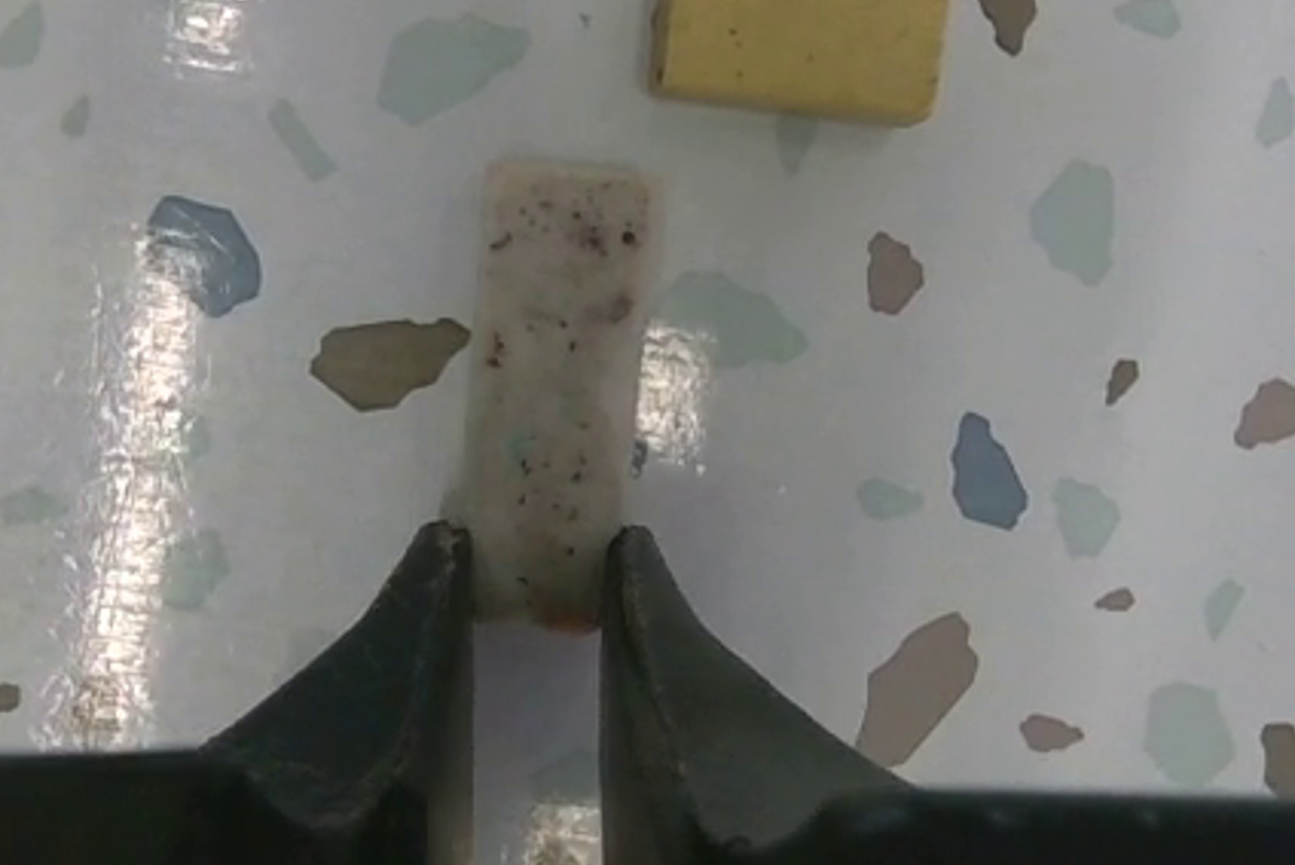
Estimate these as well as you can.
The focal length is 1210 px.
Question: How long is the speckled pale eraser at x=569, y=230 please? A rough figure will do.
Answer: At its longest, the speckled pale eraser at x=569, y=230 measures roughly 6 cm.

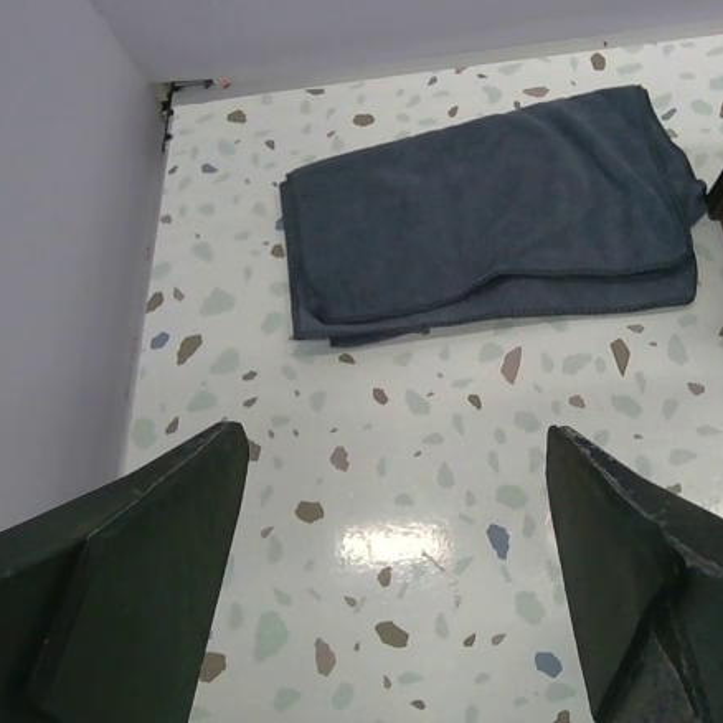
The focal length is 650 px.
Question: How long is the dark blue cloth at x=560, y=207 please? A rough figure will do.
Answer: At its longest, the dark blue cloth at x=560, y=207 measures roughly 32 cm.

